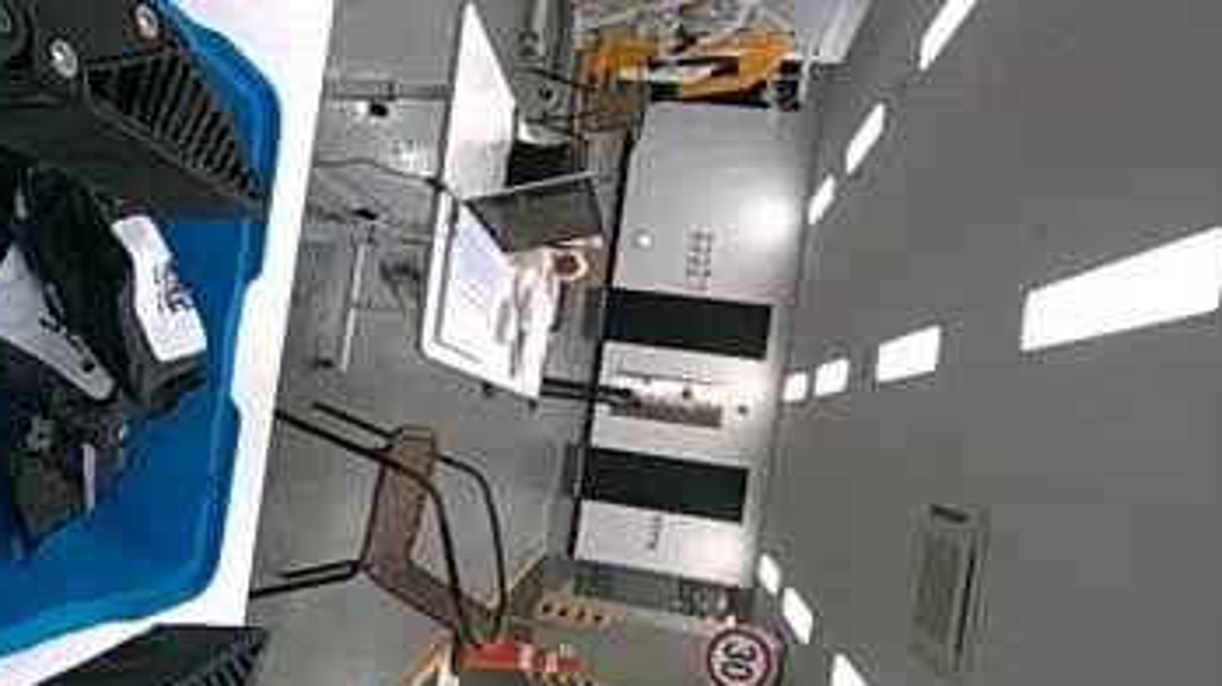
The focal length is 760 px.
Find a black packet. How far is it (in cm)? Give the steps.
Location: (92, 243)
Edges: (69, 313), (165, 249)
Apparent span = √((165 - 69)² + (313 - 249)²) = 115 px
Actual span ≈ 5.5 cm
Distance = focal length × actual span / apparent span = 760 × 5.5 / 115 = 36.3 cm
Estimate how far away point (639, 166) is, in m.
9.15
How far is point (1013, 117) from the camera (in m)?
4.11
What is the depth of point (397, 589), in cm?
199.1
